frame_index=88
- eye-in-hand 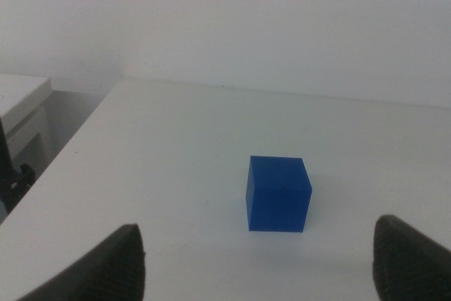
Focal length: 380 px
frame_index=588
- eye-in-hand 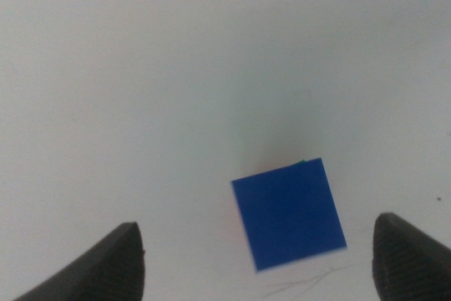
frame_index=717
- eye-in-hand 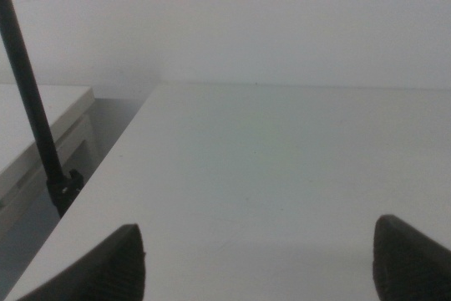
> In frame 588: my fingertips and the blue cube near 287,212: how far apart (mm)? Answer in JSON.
{"estimate_mm": 91}
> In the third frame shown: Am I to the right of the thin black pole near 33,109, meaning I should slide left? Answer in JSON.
{"estimate": true}
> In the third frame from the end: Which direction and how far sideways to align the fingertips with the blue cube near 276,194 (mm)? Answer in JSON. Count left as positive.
{"left_mm": -19}
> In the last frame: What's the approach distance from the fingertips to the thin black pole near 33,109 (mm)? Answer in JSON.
{"estimate_mm": 317}
